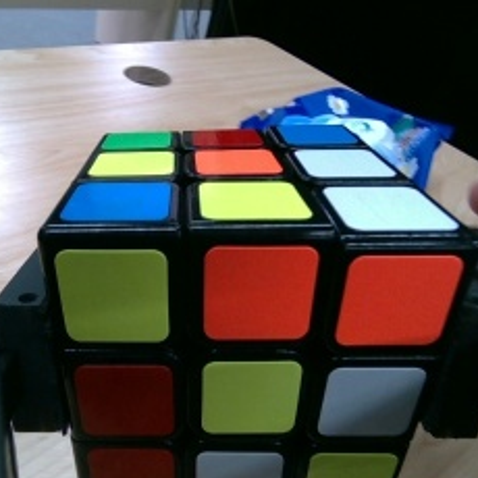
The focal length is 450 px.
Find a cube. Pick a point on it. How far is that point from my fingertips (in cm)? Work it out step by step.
Where the fingertips would meet: pixel (220, 257), depth ≈ 11.2 cm
Cube: pixel (256, 302), depth ≈ 6.4 cm
Forward = object depth - fingertip depth = 6.4 - 11.2 = -4.8 cm
Right of the fingertips ≈ 0.1 cm
Down from the fingertips ≈ 0.6 cm
Total distance = sqrt(forward^2 + right^2 + down^2) = sqrt((-4.8)^2 + 0.1^2 + 0.6^2) = 4.8 cm
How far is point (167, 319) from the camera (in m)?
0.07
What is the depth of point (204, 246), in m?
0.06
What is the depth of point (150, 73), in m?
0.47
